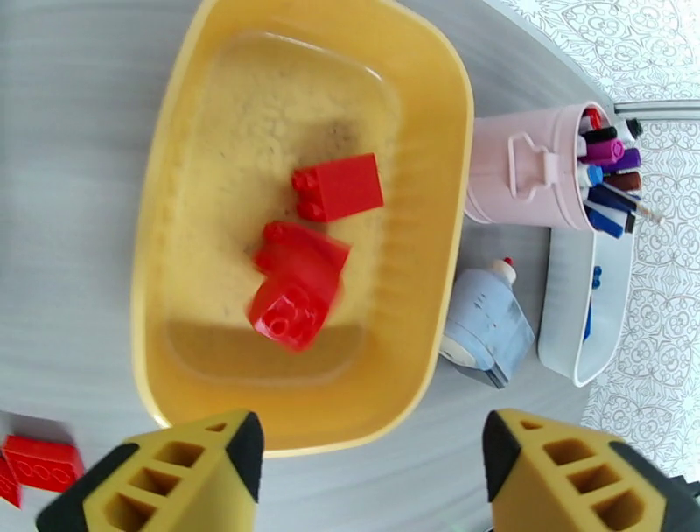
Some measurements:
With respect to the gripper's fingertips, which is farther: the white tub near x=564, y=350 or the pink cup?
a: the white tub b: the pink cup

a

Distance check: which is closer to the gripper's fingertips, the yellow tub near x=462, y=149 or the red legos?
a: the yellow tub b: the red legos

b

